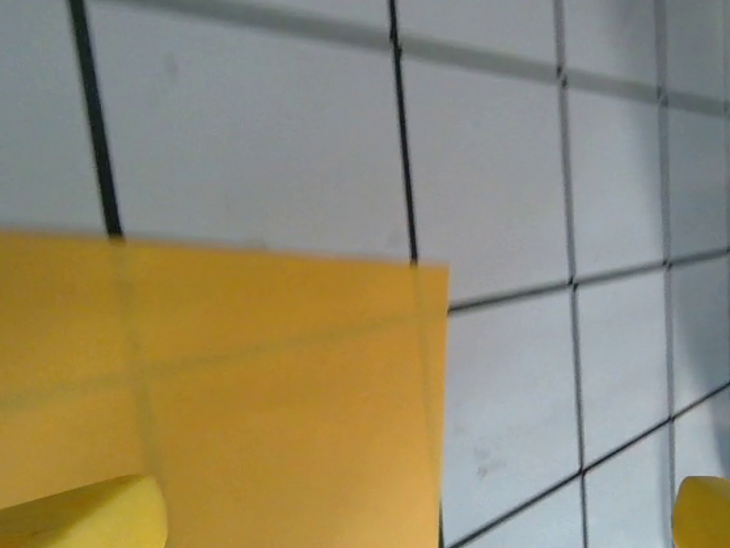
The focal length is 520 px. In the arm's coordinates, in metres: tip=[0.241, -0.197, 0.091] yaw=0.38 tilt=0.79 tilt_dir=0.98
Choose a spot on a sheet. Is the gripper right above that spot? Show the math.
Sheet: at (253, 426)
Going straight down, the gripper lands at: (239, 414)
Gap right in the image ≈ 0.004 m
Gap up in the image ≈ -0.005 m
Image right, in the arm's axes = (cos(yaw), sin(yaw)) = (cos(0.38), sin(0.38)) = (0.929, 0.371)
Image up, in the arm's axes = (-sin(yaw), cos(yaw)) = (-0.371, 0.929)
Move = gap right × image right + gap up × image up = 0.004 × (0.929, 0.371) + (-0.005) × (-0.371, 0.929) = (0.006, -0.003) m
Target = tip + move = (0.241, -0.197) + (0.006, -0.003) = (0.247, -0.200) m
Distance to move = √(0.006² + (-0.003)²) = 0.007 m
Lined up (within 0.02 m)? 0.007 < 0.02, so yes
